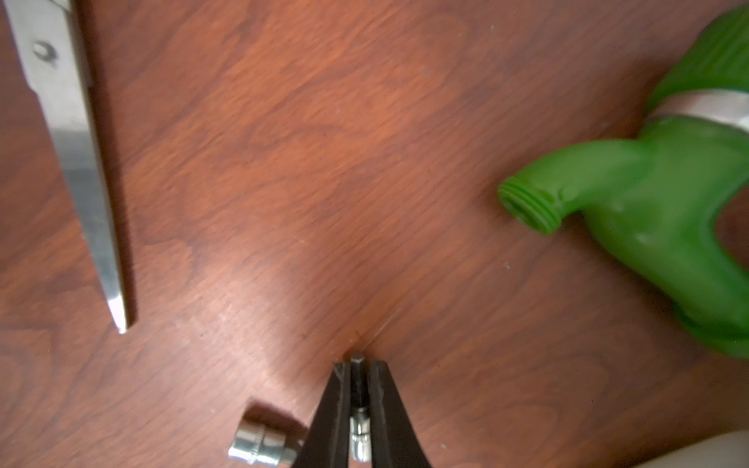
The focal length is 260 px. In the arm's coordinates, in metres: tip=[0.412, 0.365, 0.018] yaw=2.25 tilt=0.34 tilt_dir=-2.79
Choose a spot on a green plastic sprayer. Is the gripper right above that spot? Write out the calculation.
Green plastic sprayer: at (648, 194)
Going straight down, the gripper lands at: (362, 373)
Gap right in the image: about 0.080 m
Gap up in the image: about 0.063 m
Image right, in the arm's axes = (cos(yaw), sin(yaw)) = (cos(2.25), sin(2.25)) = (-0.628, 0.778)
Image up, in the arm's axes = (-sin(yaw), cos(yaw)) = (-0.778, -0.628)
Move = gap right * image right + gap up * image up = 0.080 * (-0.628, 0.778) + 0.063 * (-0.778, -0.628) = (-0.099, 0.023) m
Goal = tip + move = (0.412, 0.365) + (-0.099, 0.023) = (0.313, 0.388) m
Length of the move = sqrt((-0.099)^2 + 0.023^2) = 0.102 m
Lined up (within 0.02 m)? 0.102 >= 0.02, so no
